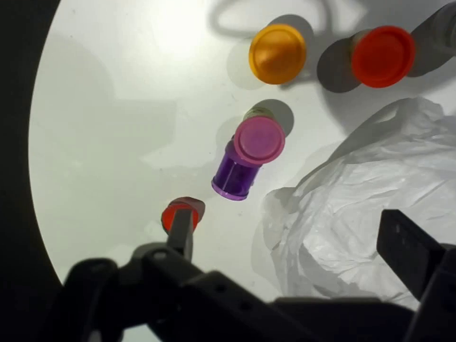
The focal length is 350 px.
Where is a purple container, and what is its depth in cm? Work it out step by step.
Location: (235, 175)
Edges: (220, 164), (253, 179)
Size in pixels = sqrt((253 - 220)^2 + (179 - 164)^2) = 36 px
Real size ≈ 4.2 cm
Depth = focal length * real size / size in pixels = 350 * 4.2 / 36 = 40.8 cm
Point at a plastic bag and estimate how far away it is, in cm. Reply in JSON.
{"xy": [423, 163], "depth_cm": 39.4}
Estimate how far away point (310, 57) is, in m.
0.357
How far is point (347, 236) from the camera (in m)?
0.428
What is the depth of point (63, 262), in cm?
53.3
